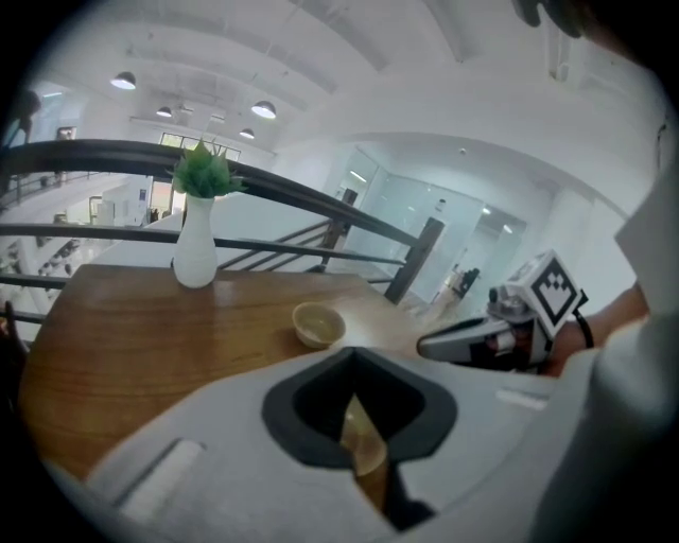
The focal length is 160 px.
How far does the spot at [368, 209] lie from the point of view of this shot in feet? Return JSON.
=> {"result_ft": 13.9}
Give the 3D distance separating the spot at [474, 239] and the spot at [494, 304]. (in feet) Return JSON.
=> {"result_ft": 14.1}
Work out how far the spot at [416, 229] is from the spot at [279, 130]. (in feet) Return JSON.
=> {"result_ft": 18.4}
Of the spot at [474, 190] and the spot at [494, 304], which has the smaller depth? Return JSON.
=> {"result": "spot at [494, 304]"}
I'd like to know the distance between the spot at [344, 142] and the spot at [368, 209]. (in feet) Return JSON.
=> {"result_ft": 6.1}
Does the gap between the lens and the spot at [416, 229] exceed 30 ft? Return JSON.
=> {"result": false}
